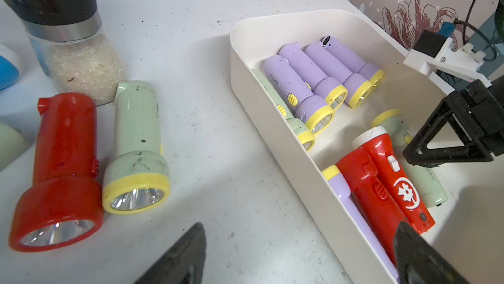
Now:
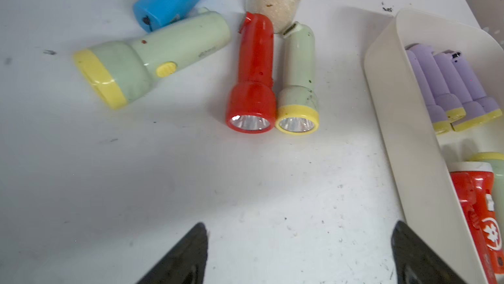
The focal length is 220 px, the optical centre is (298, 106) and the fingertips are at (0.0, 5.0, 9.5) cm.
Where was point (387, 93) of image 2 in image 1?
[254, 109]
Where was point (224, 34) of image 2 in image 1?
[5, 139]
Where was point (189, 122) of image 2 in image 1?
out of view
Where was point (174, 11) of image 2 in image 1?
out of view
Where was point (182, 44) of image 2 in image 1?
out of view
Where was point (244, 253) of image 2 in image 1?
out of view
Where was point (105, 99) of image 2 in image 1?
out of view
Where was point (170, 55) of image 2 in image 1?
out of view
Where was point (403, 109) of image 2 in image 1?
[267, 119]
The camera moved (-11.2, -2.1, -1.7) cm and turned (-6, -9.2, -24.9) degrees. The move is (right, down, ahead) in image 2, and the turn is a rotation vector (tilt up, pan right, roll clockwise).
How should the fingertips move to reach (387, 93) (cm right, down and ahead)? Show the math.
In image 1: (254, 109)
Lens distortion: small
With the camera's turn undone = (254, 109) rotated by (6, 9.2, 24.9) degrees = (296, 76)
Disparity in x = 296 − 387 = -91 px
Pixels from centre = 296 − 298 = -2 px
Depth = (focal length × move right − pixels from centre × move ahead) / disparity = (220 × (-11.2) − (-2) × (-1.7)) / (-91) = (-2464 − 3.4) / (-91) = -2467.4 / (-91) = 27.1 cm
Right of the camera ≈ 11.0 cm
Down from the camera ≈ -1.4 cm
From the fingertips = (right, down, depth) − fingertips = (11.0, -1.4, 27.1) − (0.0, 5.0, 9.5) = (11.0, -6.4, 17.6) cm
If I closed now, would that point be between the fingertips? no
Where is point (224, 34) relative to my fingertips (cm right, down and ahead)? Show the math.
In image 1: (5, 139)
Lens distortion: small
With the camera's turn undone = (5, 139) rotated by (6, 9.2, 24.9) degrees = (97, 13)
Disparity in x = 97 − 224 = -127 px
Pixels from centre = 97 − 298 = -201 px
Depth = (focal length × move right − pixels from centre × move ahead) / disparity = (220 × (-11.2) − (-201) × (-1.7)) / (-127) = (-2464 − 341.7) / (-127) = -2805.7 / (-127) = 22.1 cm
Right of the camera ≈ -7.4 cm
Down from the camera ≈ -6.7 cm
From the fingertips = (right, down, depth) − fingertips = (-7.4, -6.7, 22.1) − (0.0, 5.0, 9.5) = (-7.4, -11.7, 12.6) cm
If I closed now, would that point be between the fingertips? no
